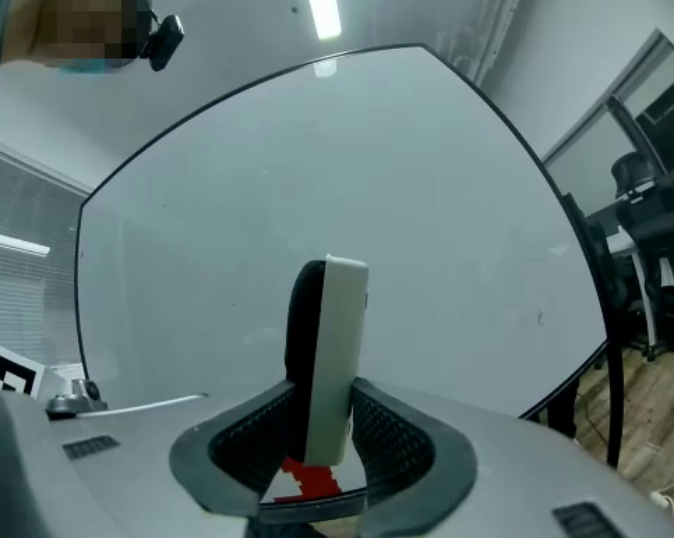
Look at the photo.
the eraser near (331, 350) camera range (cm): 9.5
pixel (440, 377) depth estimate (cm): 25.9
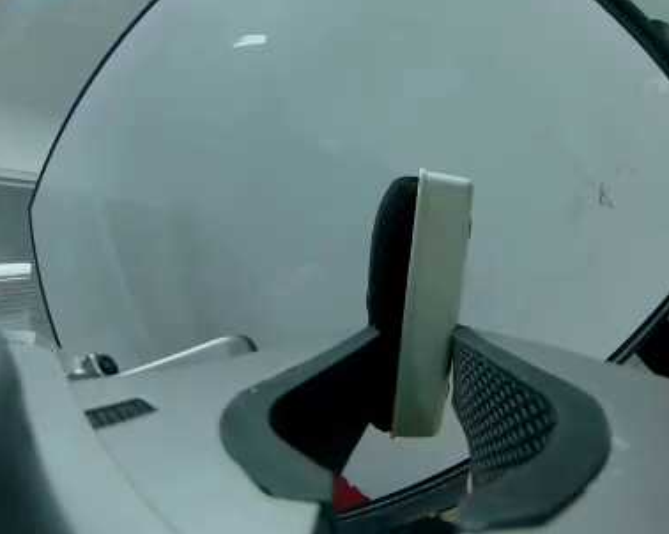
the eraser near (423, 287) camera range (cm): 9.6
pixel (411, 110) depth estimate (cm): 21.4
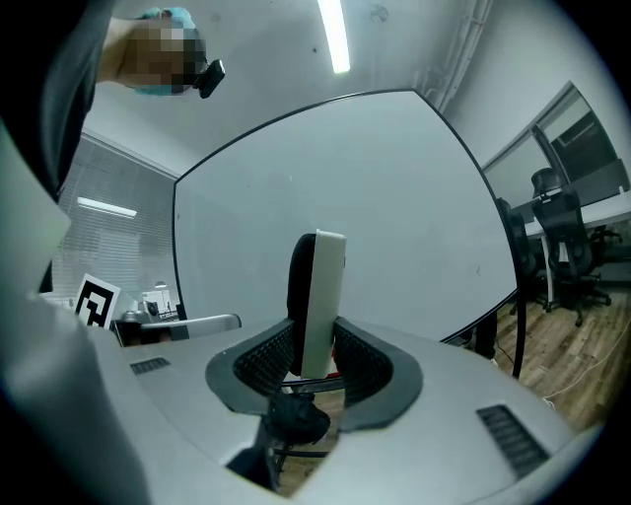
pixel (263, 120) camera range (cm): 57.2
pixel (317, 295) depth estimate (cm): 10.3
